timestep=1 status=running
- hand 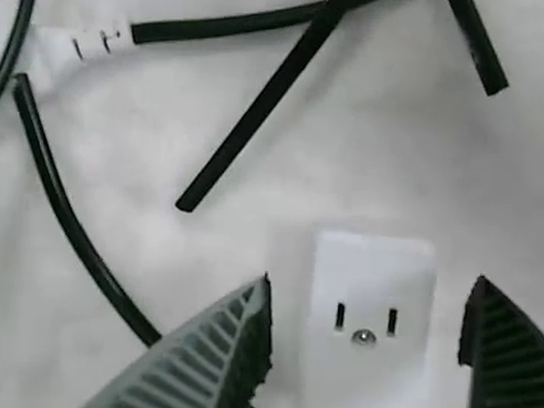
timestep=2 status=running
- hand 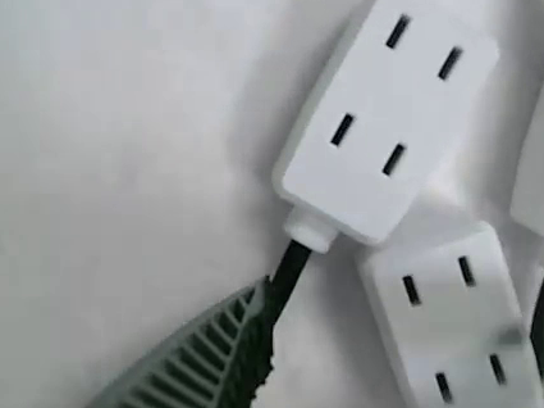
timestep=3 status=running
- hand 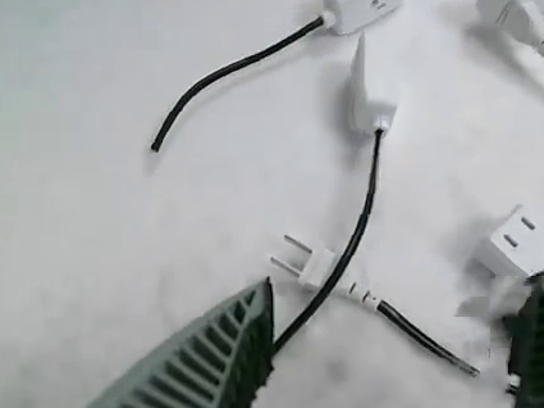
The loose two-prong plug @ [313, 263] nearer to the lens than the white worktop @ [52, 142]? Yes.
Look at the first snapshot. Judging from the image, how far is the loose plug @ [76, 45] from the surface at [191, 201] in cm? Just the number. 4.5
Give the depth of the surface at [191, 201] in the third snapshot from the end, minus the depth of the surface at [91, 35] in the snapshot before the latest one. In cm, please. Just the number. 2.8
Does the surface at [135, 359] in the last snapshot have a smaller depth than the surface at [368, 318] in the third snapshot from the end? No.
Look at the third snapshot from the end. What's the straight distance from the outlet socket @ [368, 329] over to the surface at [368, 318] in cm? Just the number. 0.3
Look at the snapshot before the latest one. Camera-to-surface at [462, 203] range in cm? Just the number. 13.3
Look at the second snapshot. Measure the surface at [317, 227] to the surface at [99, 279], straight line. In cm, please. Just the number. 4.7
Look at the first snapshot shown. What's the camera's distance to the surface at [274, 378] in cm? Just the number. 15.4
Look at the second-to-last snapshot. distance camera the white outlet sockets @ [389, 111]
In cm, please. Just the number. 11.2
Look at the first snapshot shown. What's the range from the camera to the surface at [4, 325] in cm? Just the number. 16.0
